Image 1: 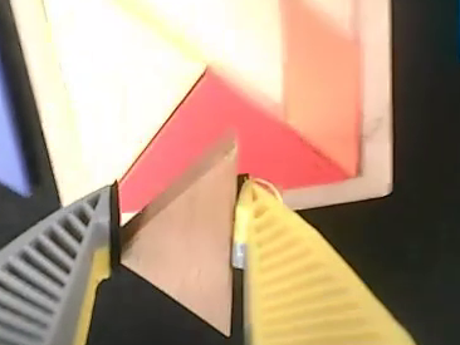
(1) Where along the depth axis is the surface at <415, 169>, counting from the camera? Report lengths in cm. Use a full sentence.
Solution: From where the picture was taken, the surface at <415, 169> is about 23 centimetres away.
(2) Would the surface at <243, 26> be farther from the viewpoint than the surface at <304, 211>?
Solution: no
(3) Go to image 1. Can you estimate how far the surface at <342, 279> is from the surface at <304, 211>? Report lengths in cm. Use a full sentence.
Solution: The distance separating the surface at <304, 211> and the surface at <342, 279> is roughly 13 centimetres.
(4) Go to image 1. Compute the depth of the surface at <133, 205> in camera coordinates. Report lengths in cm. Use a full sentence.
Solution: As far as I can tell, the surface at <133, 205> is 21 centimetres from the camera.
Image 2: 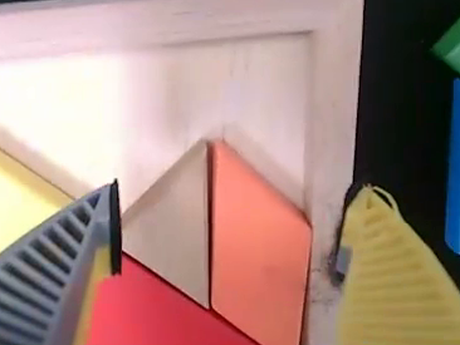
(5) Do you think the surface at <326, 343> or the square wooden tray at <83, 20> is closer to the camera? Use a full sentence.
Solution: For the surface at <326, 343> versus the square wooden tray at <83, 20>, closer to the camera is the square wooden tray at <83, 20>.
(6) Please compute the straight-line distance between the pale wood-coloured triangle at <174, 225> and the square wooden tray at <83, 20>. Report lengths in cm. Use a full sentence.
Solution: The 3D distance between the pale wood-coloured triangle at <174, 225> and the square wooden tray at <83, 20> comes to 6 centimetres.
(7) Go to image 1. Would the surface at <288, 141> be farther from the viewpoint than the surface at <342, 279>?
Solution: yes
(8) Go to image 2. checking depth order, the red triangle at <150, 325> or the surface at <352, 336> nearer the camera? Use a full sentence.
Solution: Between the surface at <352, 336> and the red triangle at <150, 325>, the nearer to the camera turns out to be the surface at <352, 336>.
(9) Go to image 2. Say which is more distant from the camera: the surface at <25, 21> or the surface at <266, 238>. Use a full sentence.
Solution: Looking at the surface at <25, 21> and the surface at <266, 238>, the one further back is the surface at <266, 238>.
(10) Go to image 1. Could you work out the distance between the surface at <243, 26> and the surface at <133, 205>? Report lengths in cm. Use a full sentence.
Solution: The 3D distance between the surface at <243, 26> and the surface at <133, 205> comes to 7 centimetres.
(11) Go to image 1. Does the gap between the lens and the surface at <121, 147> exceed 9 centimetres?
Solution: yes
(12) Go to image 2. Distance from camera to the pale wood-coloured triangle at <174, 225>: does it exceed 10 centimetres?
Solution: yes
